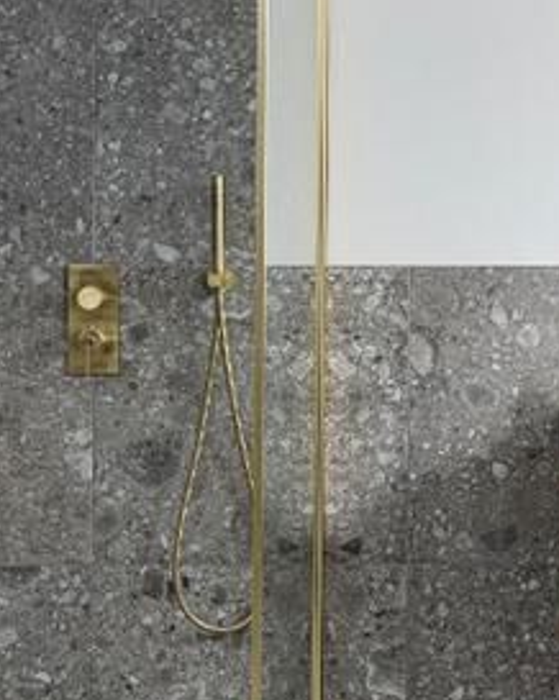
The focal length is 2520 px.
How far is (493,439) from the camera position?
212 inches

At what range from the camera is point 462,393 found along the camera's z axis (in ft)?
17.6

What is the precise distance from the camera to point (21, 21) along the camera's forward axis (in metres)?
5.30

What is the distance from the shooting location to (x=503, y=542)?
5.37 metres

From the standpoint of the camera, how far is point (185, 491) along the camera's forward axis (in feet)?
17.4

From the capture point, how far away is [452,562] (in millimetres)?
5373

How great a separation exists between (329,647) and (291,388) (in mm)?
816

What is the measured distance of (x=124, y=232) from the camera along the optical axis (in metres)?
5.29

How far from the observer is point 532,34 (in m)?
5.38

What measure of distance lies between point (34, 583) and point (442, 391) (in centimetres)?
96

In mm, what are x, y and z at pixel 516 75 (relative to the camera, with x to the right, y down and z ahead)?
(504, -584, 5385)

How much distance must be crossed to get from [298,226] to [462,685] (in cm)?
115

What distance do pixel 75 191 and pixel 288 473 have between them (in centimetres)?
89

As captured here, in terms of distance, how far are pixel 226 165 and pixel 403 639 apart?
1.07 meters

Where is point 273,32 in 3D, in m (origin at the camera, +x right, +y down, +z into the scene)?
(-0.01, -0.56, 4.41)

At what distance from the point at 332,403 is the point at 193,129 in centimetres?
66

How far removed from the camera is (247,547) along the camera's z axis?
5311 millimetres

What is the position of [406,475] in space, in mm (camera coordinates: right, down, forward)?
(270, 267, 5381)
